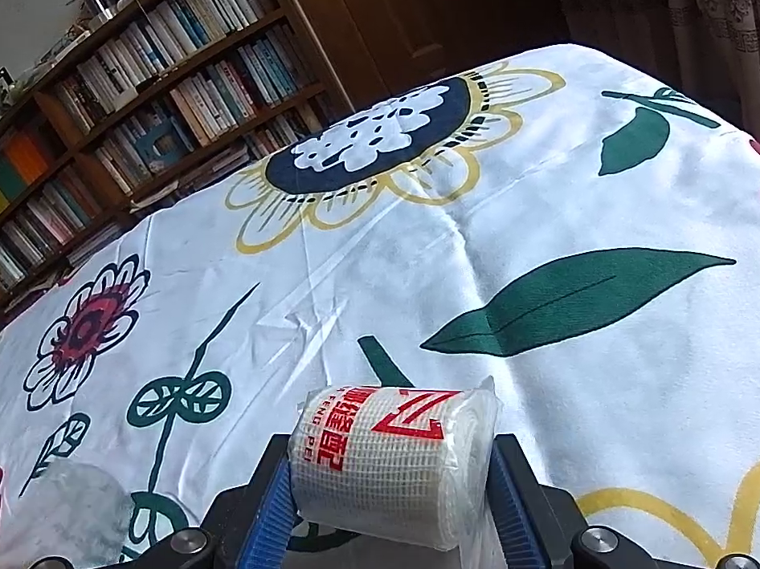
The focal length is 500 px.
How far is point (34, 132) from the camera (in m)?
1.25
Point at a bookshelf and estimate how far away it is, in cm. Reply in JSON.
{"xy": [214, 72], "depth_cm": 127.0}
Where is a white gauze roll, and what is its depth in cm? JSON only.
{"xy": [392, 463], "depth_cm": 9.8}
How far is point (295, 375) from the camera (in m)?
0.19
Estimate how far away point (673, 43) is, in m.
0.98
